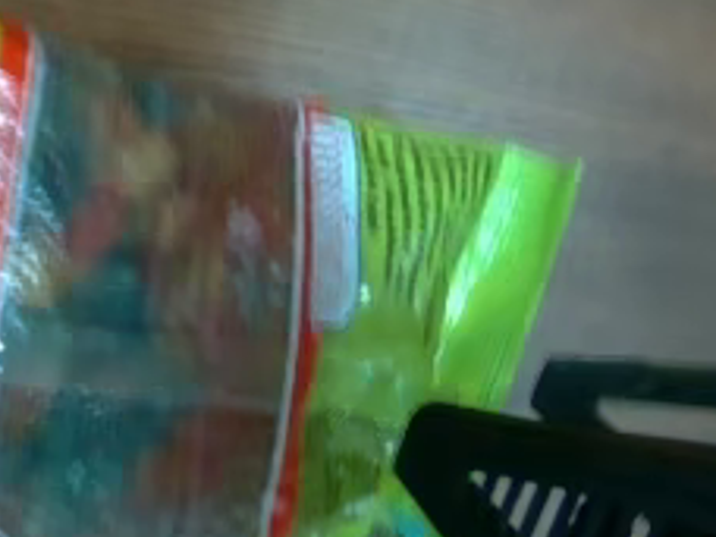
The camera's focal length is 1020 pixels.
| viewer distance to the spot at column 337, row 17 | 26.3 cm |
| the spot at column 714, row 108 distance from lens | 36.6 cm |
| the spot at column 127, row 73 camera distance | 21.4 cm |
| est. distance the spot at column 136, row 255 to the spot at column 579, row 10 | 16.9 cm |
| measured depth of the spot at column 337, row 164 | 23.8 cm |
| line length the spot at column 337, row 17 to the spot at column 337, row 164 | 4.7 cm |
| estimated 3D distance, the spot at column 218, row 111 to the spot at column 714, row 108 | 20.2 cm |
